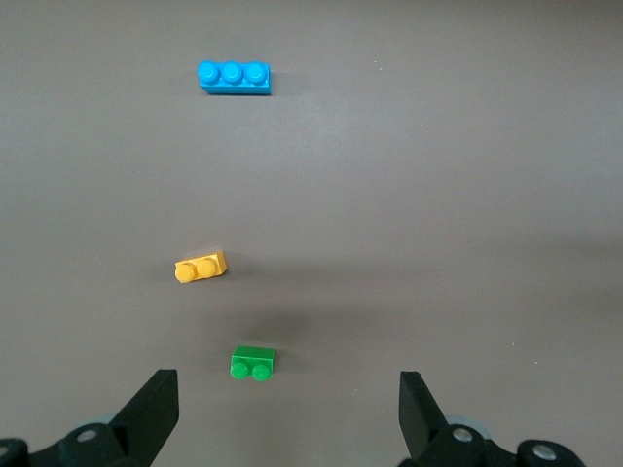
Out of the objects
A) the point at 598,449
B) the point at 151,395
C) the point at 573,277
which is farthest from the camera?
the point at 598,449

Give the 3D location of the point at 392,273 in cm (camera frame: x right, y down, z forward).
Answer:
(12.3, 5.7, 59.3)

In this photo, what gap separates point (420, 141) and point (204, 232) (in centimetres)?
35.3

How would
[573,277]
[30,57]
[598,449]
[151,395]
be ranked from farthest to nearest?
[598,449], [573,277], [30,57], [151,395]

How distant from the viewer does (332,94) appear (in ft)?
1.807

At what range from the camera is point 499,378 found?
0.623 m

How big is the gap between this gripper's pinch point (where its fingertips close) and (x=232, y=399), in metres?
0.514

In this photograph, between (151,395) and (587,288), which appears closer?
(151,395)

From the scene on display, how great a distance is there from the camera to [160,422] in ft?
0.436

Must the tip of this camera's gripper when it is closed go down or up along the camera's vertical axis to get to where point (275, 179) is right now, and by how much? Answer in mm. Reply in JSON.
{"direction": "up", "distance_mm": 150}

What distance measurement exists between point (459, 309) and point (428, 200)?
0.184 meters

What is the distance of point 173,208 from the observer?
0.570 metres

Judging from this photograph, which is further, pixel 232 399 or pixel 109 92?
pixel 232 399

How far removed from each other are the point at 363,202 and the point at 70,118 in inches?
17.70

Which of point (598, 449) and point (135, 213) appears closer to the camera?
point (135, 213)

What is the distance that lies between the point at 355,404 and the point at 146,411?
562mm

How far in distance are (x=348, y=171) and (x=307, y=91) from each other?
13.0 cm

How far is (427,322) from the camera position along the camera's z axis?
1.988 ft

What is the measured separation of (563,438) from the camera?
64.3cm

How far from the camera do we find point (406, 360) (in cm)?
61.5

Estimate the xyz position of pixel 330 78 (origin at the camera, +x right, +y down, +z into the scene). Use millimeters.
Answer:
(23, -232, 547)

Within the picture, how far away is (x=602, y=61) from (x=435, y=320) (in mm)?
458

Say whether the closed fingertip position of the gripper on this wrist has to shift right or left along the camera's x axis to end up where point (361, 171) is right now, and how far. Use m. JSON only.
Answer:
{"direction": "right", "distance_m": 0.081}

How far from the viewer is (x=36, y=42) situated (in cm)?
53.1

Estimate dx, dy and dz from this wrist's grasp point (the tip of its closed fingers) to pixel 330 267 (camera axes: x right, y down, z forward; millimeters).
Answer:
(35, -17, 425)

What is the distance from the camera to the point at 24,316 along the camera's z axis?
0.590m

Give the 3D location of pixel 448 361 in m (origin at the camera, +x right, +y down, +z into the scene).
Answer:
(0.220, 0.203, 0.617)
